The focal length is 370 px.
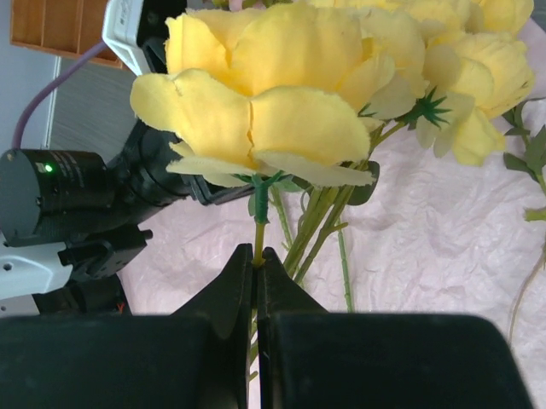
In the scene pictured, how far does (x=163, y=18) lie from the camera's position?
24.9 cm

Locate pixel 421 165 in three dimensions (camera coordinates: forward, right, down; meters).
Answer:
(0.324, 0.128, -0.034)

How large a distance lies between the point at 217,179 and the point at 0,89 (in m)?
0.659

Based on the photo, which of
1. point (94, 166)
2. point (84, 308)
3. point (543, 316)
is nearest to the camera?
point (94, 166)

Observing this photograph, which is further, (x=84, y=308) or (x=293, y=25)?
(x=84, y=308)

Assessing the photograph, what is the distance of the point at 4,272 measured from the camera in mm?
259

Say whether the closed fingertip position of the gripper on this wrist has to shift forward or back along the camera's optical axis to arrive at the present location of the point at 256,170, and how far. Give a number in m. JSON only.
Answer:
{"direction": "back", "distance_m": 0.048}

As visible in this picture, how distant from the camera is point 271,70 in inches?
3.88

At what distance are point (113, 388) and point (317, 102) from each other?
8.2cm

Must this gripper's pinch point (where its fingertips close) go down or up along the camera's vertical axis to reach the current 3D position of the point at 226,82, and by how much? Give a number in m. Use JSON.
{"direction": "up", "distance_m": 0.054}

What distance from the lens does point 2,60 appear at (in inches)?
22.28

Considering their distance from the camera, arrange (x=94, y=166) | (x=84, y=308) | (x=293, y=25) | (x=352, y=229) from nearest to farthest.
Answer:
(x=293, y=25)
(x=94, y=166)
(x=352, y=229)
(x=84, y=308)

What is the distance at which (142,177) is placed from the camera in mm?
263

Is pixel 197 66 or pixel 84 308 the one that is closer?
pixel 197 66

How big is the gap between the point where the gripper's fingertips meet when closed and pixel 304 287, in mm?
247

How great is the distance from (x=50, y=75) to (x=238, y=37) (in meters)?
0.650

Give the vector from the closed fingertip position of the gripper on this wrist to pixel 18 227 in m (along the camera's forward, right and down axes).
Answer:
(0.089, -0.161, -0.005)

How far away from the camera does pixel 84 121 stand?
1.810 feet

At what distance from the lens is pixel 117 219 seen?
0.280 meters

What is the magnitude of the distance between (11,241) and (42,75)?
1.616ft

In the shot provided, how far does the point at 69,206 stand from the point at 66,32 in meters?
0.410

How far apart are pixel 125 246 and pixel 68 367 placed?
0.298 metres

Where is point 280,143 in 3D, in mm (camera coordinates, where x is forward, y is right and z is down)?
(99, 2, -16)

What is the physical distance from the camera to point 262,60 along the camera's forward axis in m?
0.098

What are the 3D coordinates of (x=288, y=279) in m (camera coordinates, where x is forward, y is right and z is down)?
(0.104, 0.004, 0.021)

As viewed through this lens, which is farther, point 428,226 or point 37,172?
point 428,226

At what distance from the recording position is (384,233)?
0.345m
